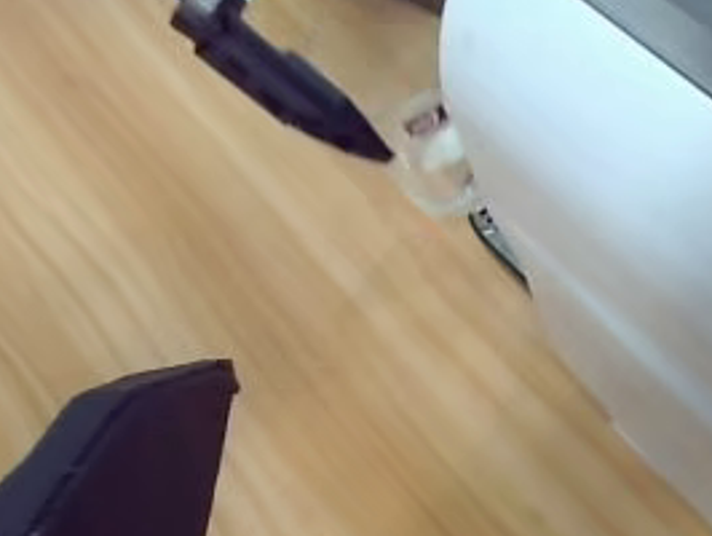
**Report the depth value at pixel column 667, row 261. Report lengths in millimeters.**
Approximately 182mm.

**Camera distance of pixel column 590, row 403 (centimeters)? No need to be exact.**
Approximately 36cm.

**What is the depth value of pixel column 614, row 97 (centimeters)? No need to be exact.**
Approximately 18cm.

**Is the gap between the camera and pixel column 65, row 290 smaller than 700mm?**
Yes.

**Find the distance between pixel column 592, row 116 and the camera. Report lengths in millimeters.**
Approximately 190mm.

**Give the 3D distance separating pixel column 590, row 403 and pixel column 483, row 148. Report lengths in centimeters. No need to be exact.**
Approximately 17cm.

